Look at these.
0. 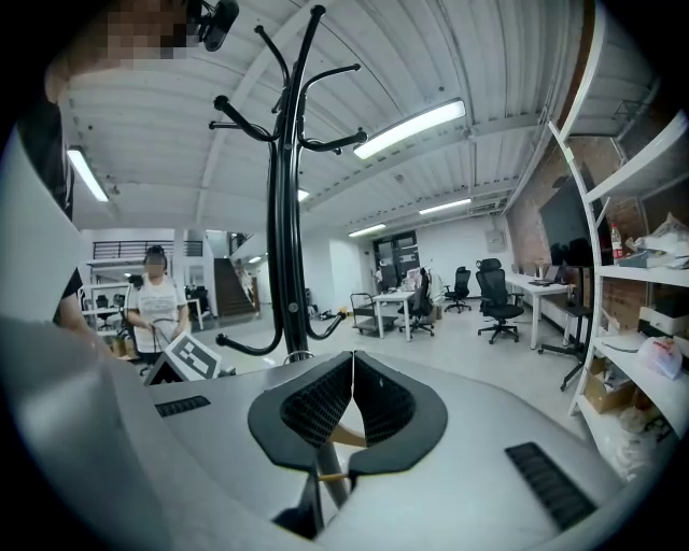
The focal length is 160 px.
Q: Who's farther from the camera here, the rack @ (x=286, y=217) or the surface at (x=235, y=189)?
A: surface at (x=235, y=189)
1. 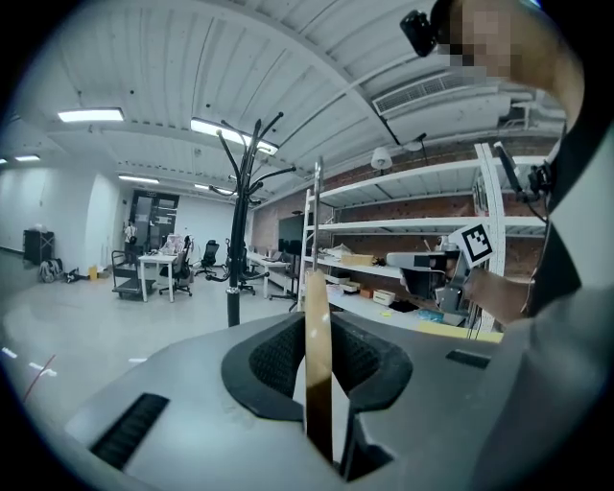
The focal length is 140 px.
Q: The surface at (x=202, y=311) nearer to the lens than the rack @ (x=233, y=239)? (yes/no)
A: no
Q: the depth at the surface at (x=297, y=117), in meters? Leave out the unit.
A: 1.61
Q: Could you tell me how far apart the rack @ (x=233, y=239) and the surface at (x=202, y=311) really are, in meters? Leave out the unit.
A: 2.35
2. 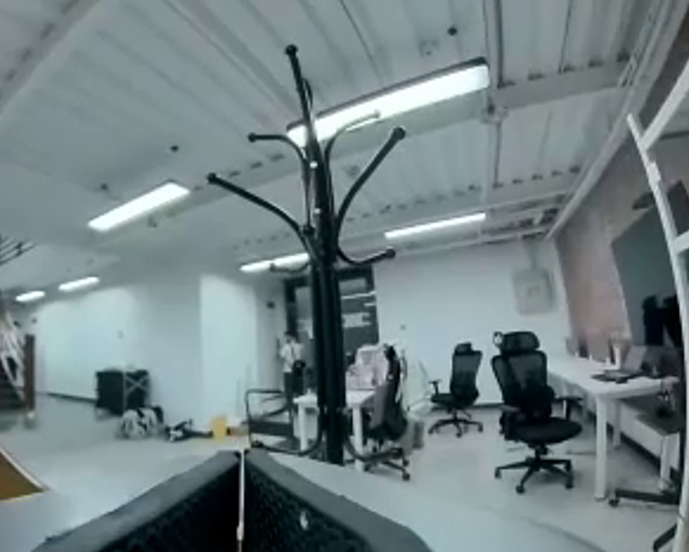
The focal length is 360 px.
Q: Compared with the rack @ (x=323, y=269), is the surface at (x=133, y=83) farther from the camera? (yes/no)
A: yes
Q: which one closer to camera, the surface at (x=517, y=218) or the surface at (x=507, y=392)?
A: surface at (x=507, y=392)
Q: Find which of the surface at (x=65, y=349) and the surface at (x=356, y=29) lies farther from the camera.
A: surface at (x=65, y=349)
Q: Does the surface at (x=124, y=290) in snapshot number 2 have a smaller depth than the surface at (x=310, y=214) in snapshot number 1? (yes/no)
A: no
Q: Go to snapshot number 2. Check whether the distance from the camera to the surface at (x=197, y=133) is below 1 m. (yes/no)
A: no
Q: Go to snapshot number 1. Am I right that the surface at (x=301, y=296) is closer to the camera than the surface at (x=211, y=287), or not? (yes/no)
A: yes
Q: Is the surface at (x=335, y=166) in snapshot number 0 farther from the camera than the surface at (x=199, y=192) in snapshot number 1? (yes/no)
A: no
